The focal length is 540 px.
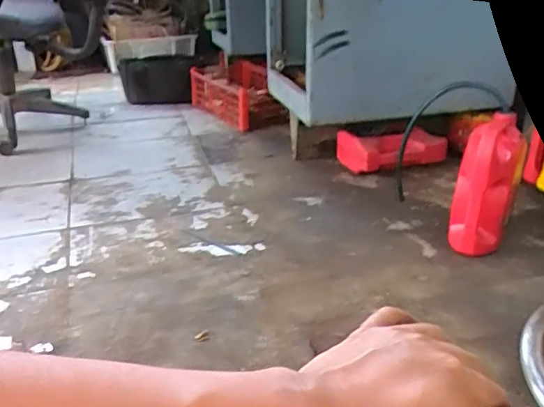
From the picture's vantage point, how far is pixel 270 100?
5.093 ft

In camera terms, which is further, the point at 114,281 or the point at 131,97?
the point at 131,97

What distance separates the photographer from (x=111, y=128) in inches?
62.46

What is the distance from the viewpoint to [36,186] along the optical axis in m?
1.367

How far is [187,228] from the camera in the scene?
3.994ft

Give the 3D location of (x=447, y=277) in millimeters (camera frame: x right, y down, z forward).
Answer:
(339, 144, 1048)

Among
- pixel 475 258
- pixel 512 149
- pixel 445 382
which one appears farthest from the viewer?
pixel 475 258

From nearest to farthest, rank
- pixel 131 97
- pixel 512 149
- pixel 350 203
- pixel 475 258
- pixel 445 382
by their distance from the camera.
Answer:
pixel 445 382
pixel 512 149
pixel 475 258
pixel 350 203
pixel 131 97

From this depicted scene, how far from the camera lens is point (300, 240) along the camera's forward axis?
1.179 m

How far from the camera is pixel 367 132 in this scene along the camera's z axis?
4.367 feet

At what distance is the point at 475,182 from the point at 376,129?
375 mm

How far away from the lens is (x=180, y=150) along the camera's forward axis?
154.4 cm

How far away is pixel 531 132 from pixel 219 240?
29.30 inches

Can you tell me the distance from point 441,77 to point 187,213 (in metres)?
0.653

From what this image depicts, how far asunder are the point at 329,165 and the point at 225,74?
0.511 meters

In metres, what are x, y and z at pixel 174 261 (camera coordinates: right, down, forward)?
(-0.201, 0.120, 1.115)

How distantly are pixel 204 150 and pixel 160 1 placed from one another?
0.427 meters

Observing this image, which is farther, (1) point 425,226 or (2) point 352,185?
(2) point 352,185

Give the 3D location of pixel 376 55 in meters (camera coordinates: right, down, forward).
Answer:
(0.223, -0.315, 1.153)

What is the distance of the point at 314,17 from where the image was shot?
40.38 inches

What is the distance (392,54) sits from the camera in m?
1.161

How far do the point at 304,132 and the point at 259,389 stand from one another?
113.1 cm
